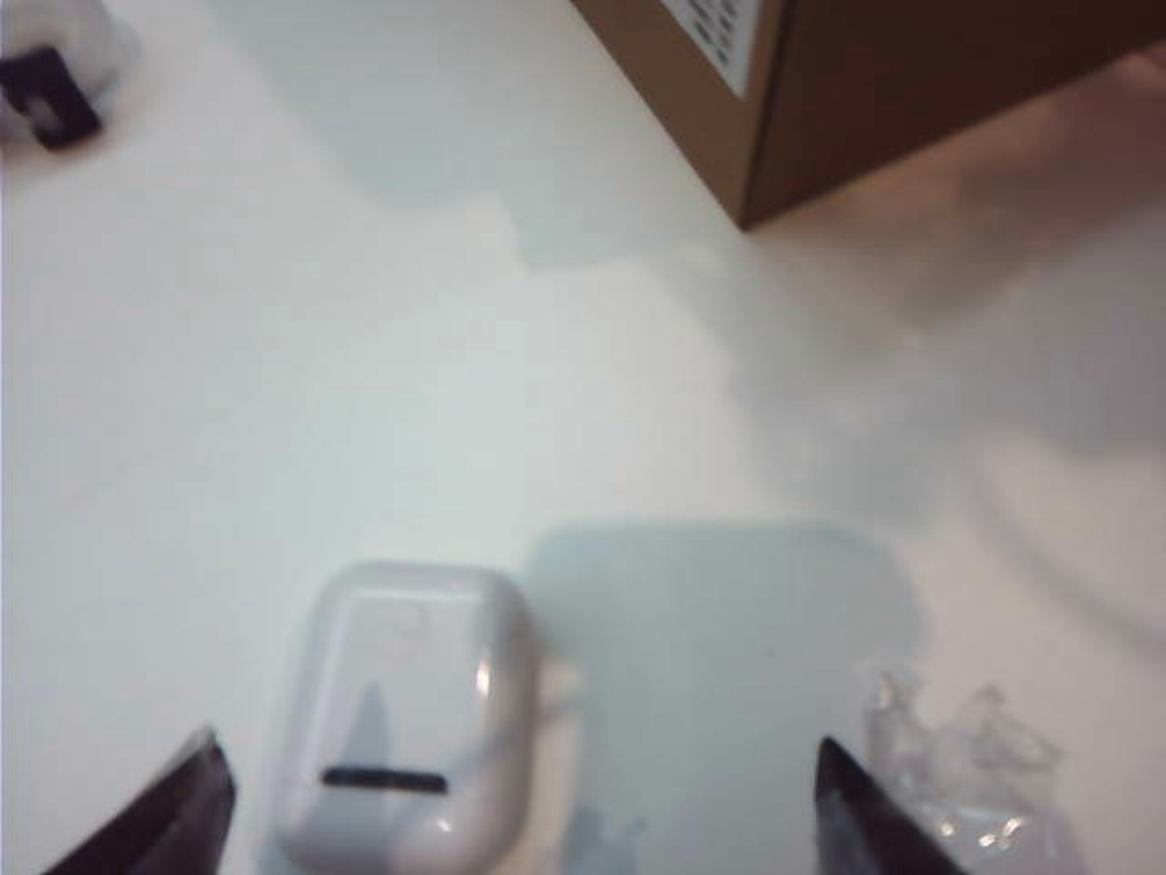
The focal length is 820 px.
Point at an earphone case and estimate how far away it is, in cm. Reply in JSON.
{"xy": [405, 713], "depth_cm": 15.2}
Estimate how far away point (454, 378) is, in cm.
20.7
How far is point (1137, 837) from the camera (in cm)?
16.1
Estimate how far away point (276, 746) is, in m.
0.171
